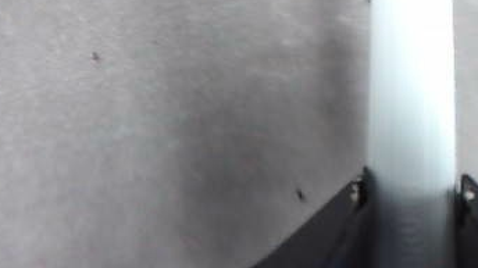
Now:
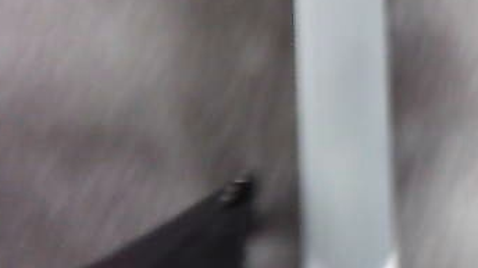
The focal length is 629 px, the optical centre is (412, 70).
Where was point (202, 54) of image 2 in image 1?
[262, 49]
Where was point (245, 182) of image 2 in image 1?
on the gripper
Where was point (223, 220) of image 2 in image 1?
on the gripper
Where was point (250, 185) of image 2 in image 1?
on the gripper
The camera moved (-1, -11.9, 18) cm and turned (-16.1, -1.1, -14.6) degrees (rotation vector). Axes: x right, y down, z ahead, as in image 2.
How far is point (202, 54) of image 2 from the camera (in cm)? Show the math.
Same point in image 1: (262, 49)
Lens distortion: small
With the camera's turn undone = (262, 49) rotated by (16.1, 1.1, 14.6) degrees = (300, -171)
Shift in y = -171 - 54 = -225 px
Pixels from centre = -171 - 70 = -241 px
Depth = (focal length × move down - pixels from centre × move ahead) / shift = (629 × (-11.9) - (-241) × 18) / (-225) = (-7485.1 - (-4338)) / (-225) = -3147.1 / (-225) = 14.0 cm
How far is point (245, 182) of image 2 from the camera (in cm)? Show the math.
Same point in image 1: it moves with the camera, so can't triangulate
Estimated depth ≈ 12.7 cm
